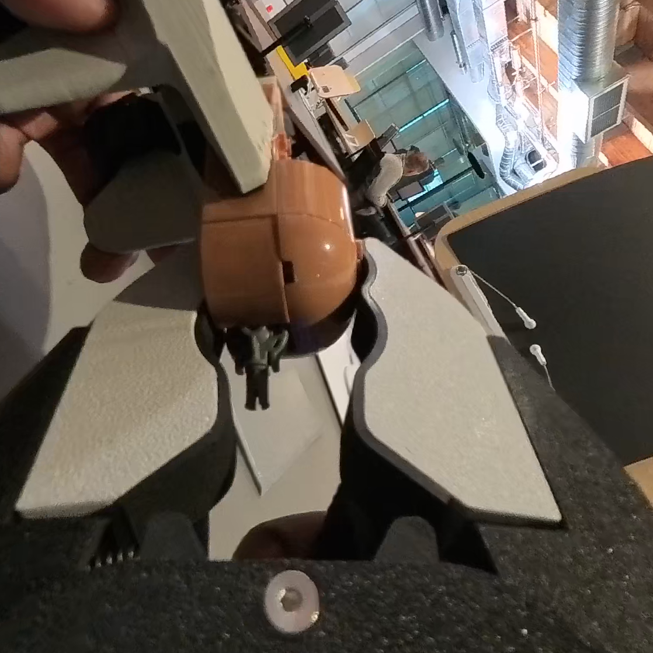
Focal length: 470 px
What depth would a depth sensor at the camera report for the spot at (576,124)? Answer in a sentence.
The camera is 422.3 cm from the spot at (576,124).
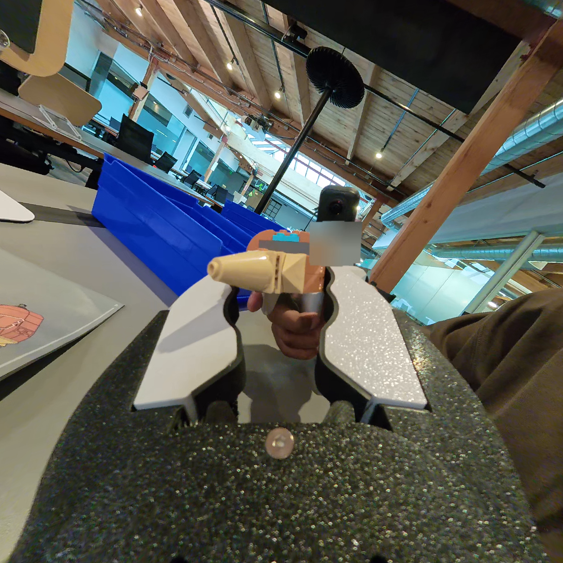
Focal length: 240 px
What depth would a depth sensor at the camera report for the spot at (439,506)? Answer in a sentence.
The camera is 4.1 cm from the spot at (439,506).
